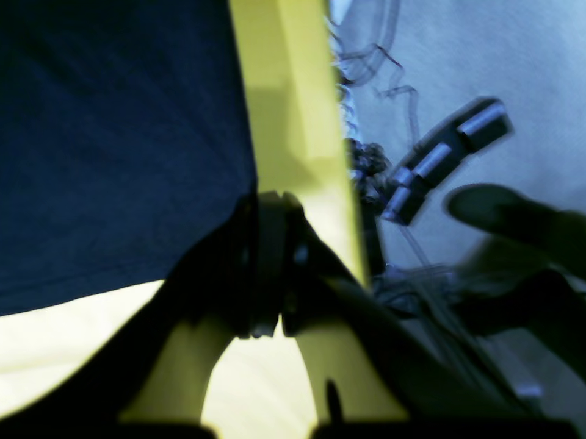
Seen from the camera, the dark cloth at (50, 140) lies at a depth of 0.172 m.
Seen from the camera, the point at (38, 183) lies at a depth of 0.180 m.
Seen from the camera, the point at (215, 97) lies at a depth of 0.169 m.
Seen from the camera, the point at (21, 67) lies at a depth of 0.159 m.
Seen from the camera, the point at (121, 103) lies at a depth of 0.168 m.
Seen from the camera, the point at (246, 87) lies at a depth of 0.170 m.
